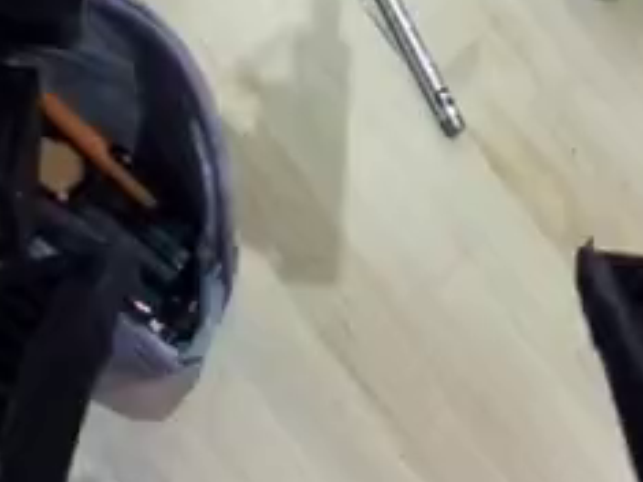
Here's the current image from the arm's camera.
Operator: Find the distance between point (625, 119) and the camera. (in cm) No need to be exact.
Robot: approx. 57 centimeters
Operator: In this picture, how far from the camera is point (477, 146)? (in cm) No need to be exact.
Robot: approx. 54 centimeters
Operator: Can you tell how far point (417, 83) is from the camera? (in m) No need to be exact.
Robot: approx. 0.54 meters
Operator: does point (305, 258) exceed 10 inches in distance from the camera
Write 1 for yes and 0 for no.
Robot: 1
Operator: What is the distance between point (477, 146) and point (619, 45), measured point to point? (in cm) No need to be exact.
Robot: approx. 13 centimeters
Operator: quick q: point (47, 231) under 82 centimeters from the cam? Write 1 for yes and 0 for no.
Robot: 1
